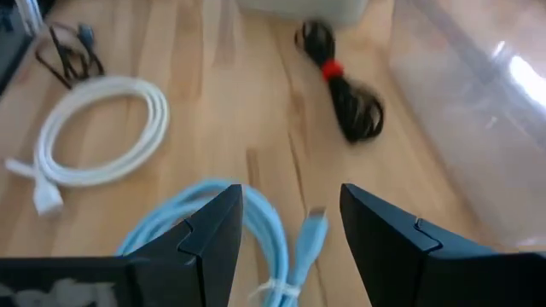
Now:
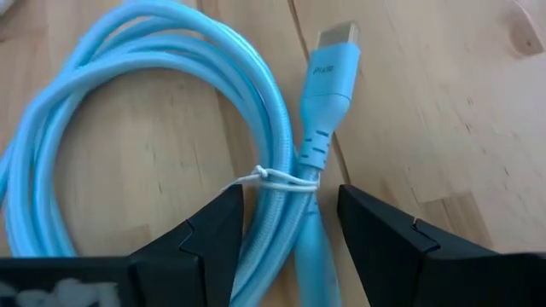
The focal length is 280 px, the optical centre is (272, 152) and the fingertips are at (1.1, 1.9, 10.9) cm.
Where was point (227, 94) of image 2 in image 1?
[257, 237]
